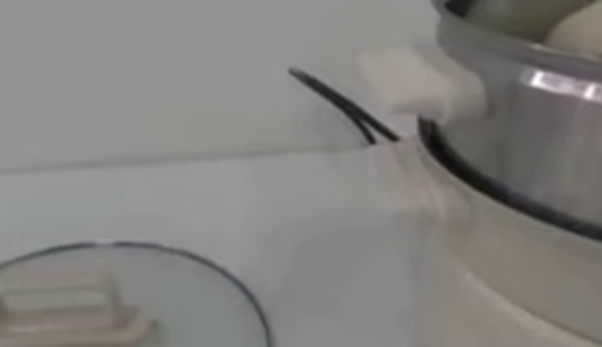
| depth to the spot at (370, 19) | 0.668 metres. |
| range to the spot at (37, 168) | 0.697 metres. |
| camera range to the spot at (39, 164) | 0.696 metres. |
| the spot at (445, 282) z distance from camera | 0.379 metres. |
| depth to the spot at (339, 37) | 0.672 metres. |
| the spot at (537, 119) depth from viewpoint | 0.288 metres. |
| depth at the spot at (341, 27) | 0.669 metres. |
